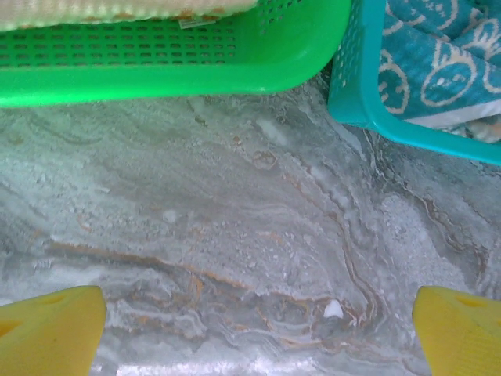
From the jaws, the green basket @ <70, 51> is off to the left as seen in the photo.
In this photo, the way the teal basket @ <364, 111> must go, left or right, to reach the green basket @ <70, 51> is left.
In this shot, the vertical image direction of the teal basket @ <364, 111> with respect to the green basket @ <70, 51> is down.
